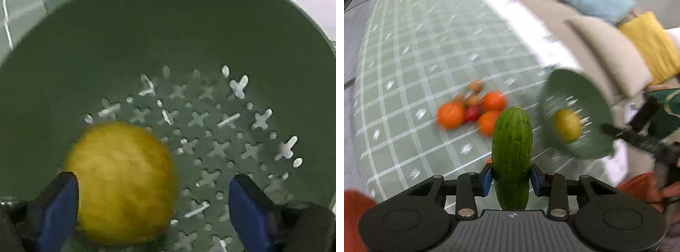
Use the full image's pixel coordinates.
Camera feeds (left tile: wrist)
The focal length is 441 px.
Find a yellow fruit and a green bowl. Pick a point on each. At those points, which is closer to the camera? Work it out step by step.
Yellow fruit: pixel (123, 182), depth ≈ 21.8 cm
Green bowl: pixel (161, 11), depth ≈ 27.4 cm
Depths: 21.8 < 27.4
Answer: yellow fruit
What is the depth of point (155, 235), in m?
0.228
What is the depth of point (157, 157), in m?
0.231
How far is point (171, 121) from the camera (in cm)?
29.4
